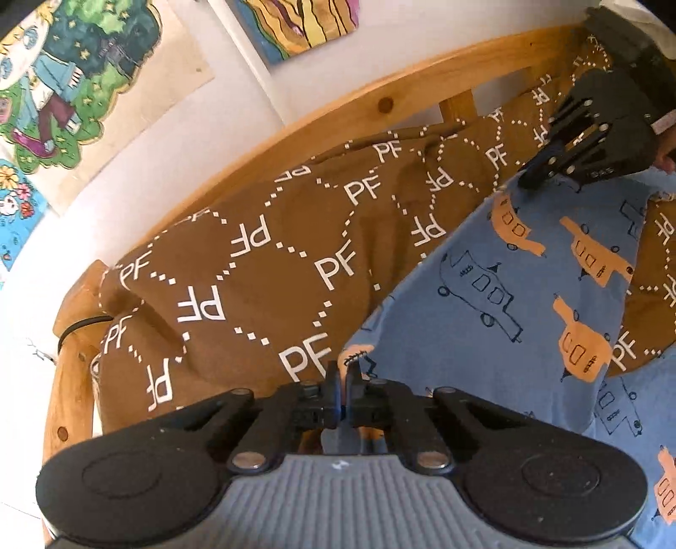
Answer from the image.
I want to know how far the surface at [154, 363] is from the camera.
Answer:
169 millimeters.
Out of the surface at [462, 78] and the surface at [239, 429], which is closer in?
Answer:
The surface at [239, 429].
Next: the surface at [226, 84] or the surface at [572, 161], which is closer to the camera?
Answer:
The surface at [572, 161].
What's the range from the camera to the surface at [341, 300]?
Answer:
224 millimeters.
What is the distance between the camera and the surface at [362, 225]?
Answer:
256 millimeters.
